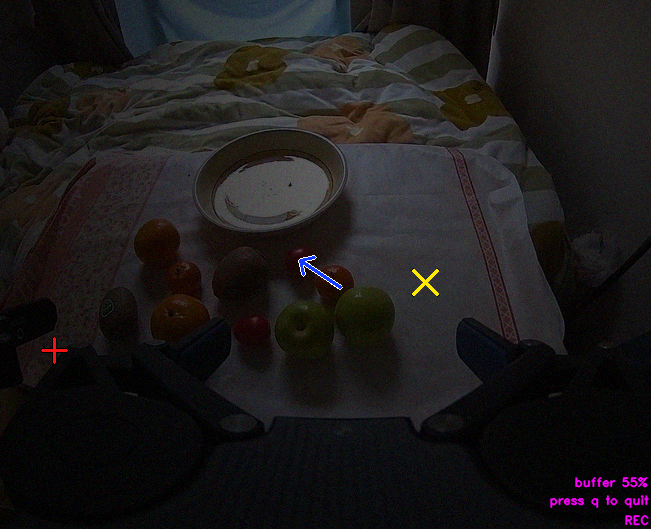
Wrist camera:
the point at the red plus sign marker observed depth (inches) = 13.0
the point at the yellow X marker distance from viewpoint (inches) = 14.6
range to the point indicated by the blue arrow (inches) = 14.5
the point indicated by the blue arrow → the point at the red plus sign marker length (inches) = 13.0
